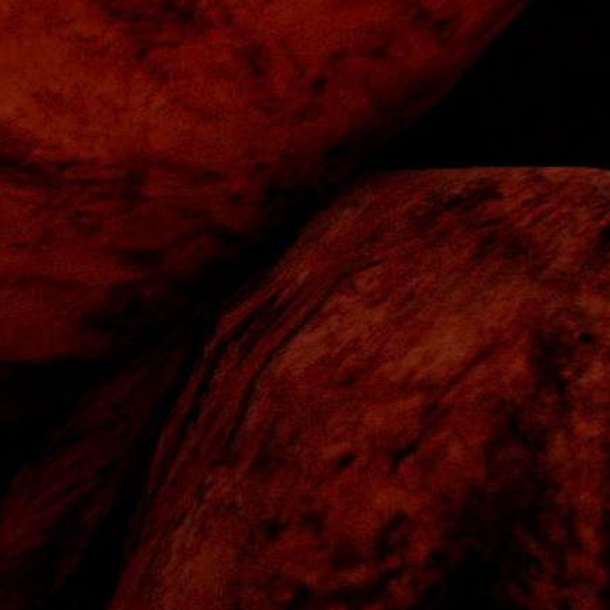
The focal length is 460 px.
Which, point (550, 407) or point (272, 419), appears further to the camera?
point (272, 419)

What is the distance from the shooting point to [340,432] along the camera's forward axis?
76.9 inches

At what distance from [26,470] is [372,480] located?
3652mm

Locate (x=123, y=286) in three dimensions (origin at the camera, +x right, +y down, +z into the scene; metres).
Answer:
(-1.42, -0.13, 3.90)

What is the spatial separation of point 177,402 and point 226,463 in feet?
3.11

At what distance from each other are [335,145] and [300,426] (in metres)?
2.53

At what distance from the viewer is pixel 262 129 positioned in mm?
3401

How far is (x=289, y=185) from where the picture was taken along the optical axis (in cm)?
383

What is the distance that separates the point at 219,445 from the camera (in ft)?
7.88

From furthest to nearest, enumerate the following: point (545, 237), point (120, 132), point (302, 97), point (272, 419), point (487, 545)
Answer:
point (302, 97)
point (120, 132)
point (545, 237)
point (272, 419)
point (487, 545)

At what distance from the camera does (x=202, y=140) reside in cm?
326

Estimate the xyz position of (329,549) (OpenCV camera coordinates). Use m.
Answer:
(0.09, 0.94, 1.68)

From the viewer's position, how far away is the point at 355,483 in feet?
5.85

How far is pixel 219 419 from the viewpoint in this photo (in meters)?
2.53

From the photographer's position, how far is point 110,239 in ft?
11.9

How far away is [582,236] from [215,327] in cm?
236

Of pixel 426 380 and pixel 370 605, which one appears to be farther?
pixel 426 380

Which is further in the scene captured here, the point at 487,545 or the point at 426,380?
the point at 426,380

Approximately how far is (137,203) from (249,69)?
1196 mm

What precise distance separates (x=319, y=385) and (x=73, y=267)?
2.39m

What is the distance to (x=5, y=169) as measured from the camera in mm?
3014

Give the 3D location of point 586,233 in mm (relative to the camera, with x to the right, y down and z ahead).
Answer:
(1500, -380, 2305)

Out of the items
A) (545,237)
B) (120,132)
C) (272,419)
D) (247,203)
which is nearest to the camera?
(272,419)
